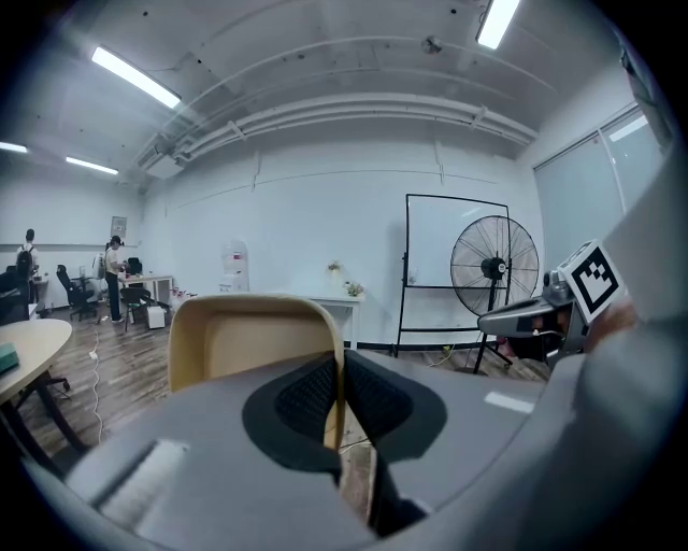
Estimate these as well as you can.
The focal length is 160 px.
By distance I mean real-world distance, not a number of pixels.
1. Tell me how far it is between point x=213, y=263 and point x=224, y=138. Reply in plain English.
Just about 192 cm.
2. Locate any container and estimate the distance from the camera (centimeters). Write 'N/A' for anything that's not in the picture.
x=249, y=339, 14 cm
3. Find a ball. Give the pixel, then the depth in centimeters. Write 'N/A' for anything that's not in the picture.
N/A
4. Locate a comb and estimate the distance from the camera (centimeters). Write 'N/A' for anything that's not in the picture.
N/A
